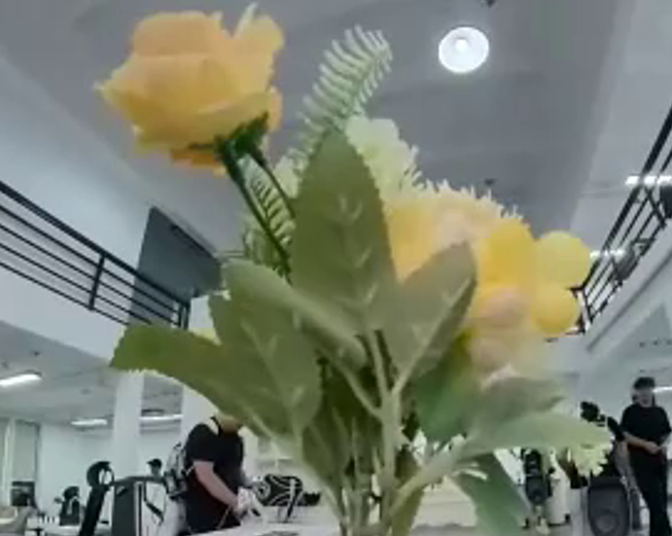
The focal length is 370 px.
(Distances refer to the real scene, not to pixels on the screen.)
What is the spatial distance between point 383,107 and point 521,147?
7.281ft

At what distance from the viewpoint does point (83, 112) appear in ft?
14.121

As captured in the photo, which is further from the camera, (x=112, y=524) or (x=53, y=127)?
(x=53, y=127)

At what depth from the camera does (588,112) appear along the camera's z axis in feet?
14.730

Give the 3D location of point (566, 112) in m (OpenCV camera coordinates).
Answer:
(3.099, -2.313, 4.755)

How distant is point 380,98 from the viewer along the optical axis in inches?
215.81

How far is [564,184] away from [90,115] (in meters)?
6.814

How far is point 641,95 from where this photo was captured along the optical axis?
3.956 meters

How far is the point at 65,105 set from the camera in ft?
13.689

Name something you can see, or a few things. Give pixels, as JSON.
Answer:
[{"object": "blooms", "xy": [442, 236]}]

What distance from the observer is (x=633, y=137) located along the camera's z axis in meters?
4.559

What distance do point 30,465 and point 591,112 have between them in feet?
40.934

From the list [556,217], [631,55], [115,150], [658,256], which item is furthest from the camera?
[556,217]

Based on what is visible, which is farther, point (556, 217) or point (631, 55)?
point (556, 217)

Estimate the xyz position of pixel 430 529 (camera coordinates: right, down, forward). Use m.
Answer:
(0.879, 2.443, 2.900)

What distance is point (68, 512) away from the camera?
308.9 centimetres

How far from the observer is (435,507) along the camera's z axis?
288.3 centimetres

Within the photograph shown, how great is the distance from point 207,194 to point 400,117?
3.331 metres
